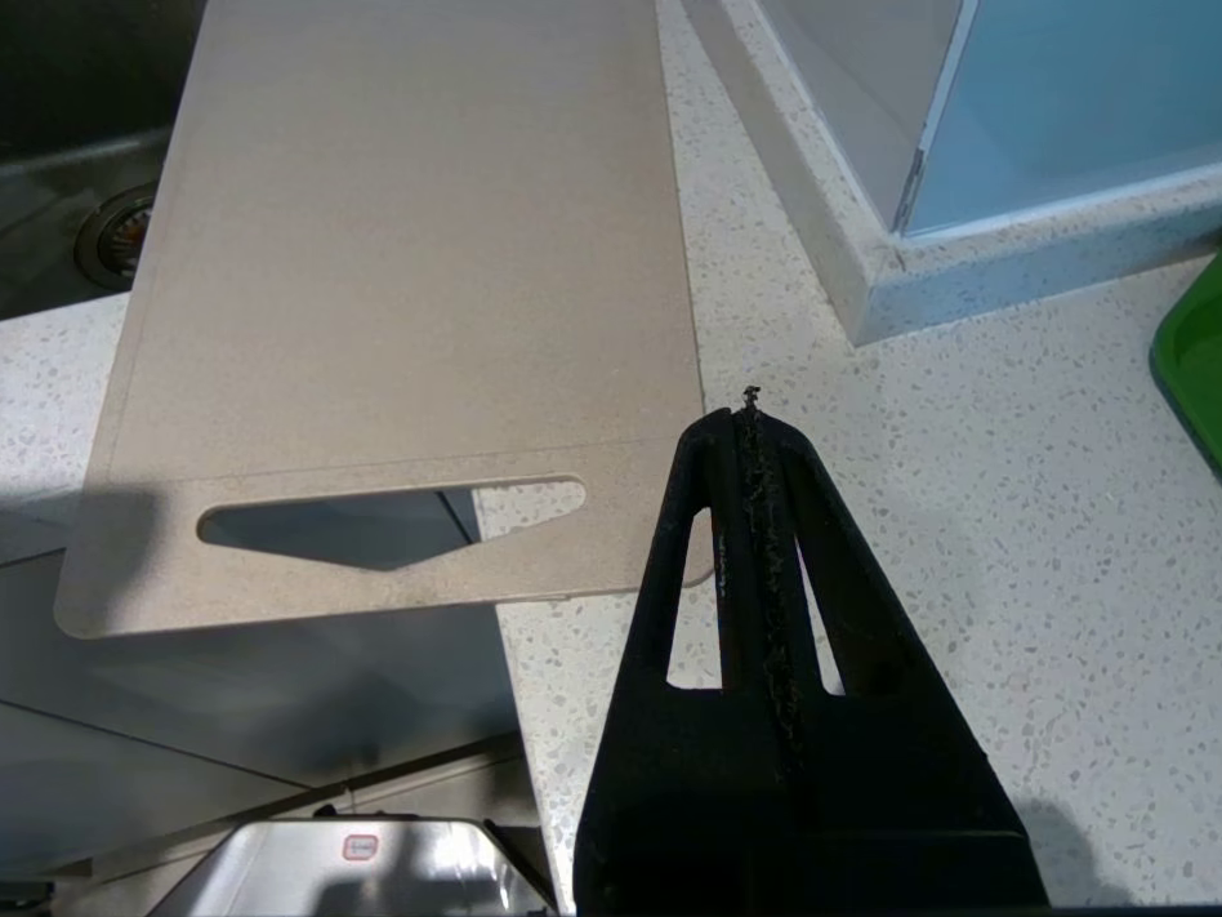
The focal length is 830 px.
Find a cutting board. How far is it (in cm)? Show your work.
Pixel: (414, 258)
Edges: (125, 319), (692, 319)
Apparent size = 692 − 125 = 567 px
True size ≈ 25.0 cm
Distance from the camera = focal length × true size / apparent size = 830 × 25.0 / 567 = 36.6 cm
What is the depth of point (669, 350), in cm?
34.7
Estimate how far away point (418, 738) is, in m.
0.854
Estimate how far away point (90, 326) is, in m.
0.372
